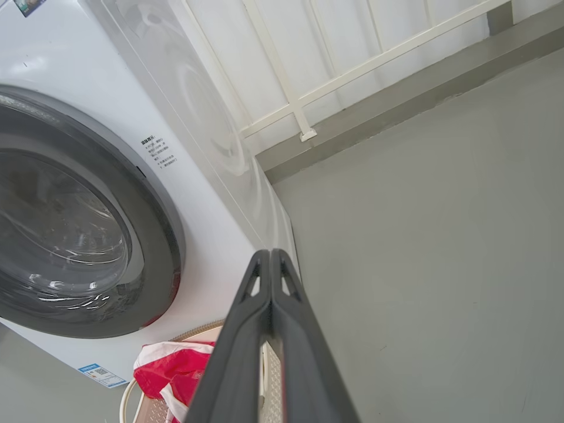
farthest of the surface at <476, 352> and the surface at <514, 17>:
the surface at <514, 17>
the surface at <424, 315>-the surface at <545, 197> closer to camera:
the surface at <424, 315>
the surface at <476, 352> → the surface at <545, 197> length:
41.5 centimetres
